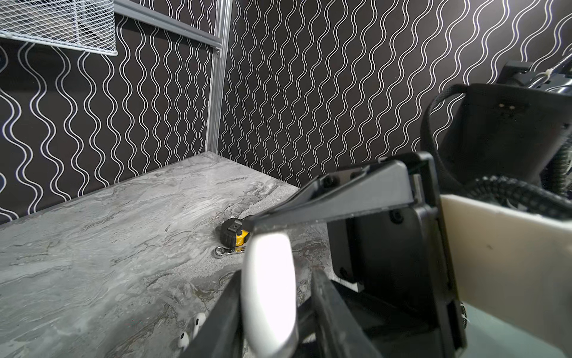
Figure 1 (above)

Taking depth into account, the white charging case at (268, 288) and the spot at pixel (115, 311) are 0.351 m apart.
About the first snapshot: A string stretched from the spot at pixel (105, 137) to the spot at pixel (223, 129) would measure 0.426 m.
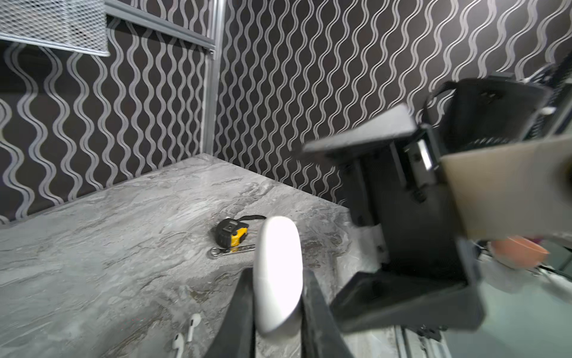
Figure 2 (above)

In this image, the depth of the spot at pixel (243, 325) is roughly 0.061 m.
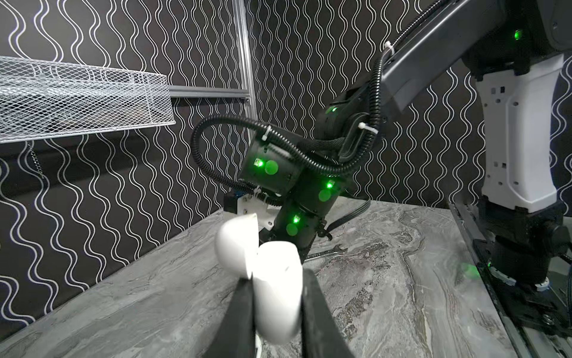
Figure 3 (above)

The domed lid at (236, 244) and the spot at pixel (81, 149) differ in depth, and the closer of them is the domed lid at (236, 244).
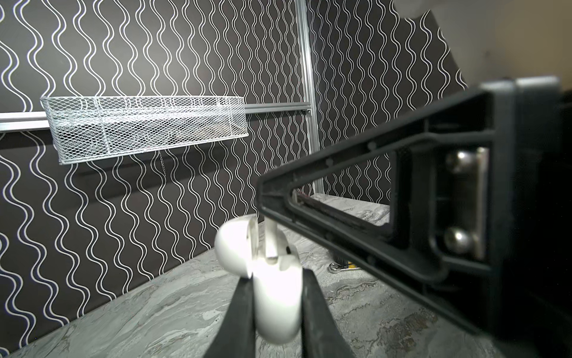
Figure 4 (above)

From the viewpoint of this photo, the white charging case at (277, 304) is 0.073 m away.
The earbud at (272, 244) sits 0.088 m from the camera.
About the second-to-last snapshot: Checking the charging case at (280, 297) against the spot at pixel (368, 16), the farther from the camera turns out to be the spot at pixel (368, 16).
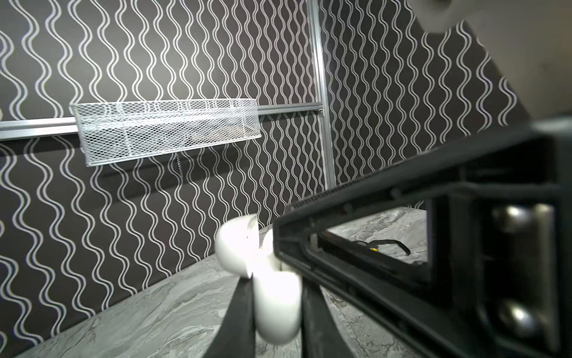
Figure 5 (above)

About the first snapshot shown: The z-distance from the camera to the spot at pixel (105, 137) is 0.511 m.
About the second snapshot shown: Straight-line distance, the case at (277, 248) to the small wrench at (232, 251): 0.385 m.
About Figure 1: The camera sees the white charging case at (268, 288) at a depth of 0.077 m.
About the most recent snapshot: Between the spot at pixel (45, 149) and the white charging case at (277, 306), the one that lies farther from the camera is the spot at pixel (45, 149).
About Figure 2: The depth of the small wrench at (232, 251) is 0.428 m.
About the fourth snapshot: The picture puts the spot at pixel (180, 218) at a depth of 0.600 m.
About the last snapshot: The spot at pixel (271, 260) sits 0.084 m from the camera.
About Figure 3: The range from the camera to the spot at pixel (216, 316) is 0.344 m.
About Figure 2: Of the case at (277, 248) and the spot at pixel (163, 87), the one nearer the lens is the case at (277, 248).
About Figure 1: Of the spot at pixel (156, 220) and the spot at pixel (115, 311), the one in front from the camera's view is the spot at pixel (115, 311).
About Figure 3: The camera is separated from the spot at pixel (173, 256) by 0.511 m.
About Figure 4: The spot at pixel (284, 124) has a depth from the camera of 0.879 m.
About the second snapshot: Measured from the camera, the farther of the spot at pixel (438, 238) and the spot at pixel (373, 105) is the spot at pixel (373, 105).
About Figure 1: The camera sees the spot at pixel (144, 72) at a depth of 0.555 m.
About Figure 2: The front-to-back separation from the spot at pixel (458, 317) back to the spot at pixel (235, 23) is 0.626 m.
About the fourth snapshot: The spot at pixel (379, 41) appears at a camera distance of 0.688 m.
